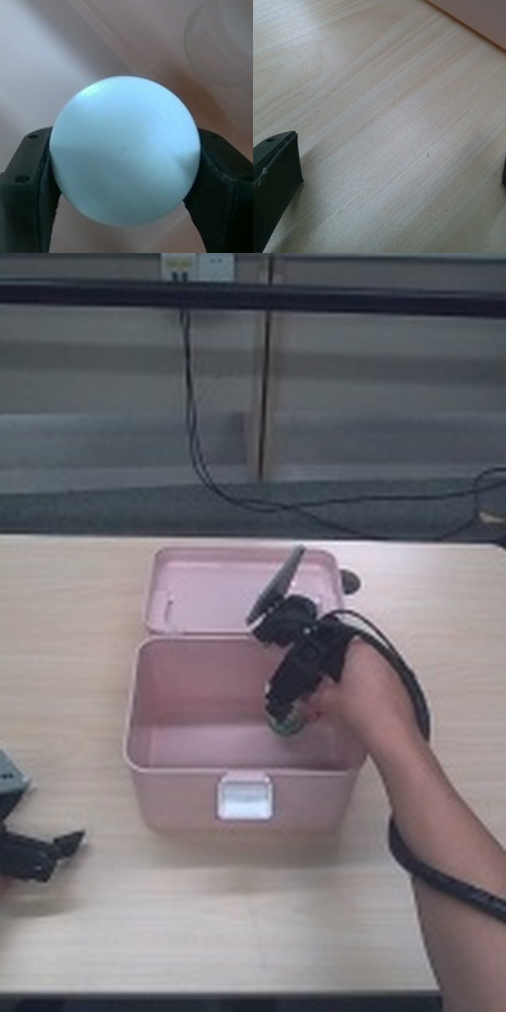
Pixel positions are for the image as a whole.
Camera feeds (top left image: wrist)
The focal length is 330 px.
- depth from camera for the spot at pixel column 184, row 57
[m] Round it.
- approximately 0.17 m
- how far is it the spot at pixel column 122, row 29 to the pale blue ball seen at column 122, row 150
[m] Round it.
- approximately 0.10 m
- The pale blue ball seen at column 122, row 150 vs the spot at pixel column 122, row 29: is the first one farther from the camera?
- no
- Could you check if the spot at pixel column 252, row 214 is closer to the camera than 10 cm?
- yes
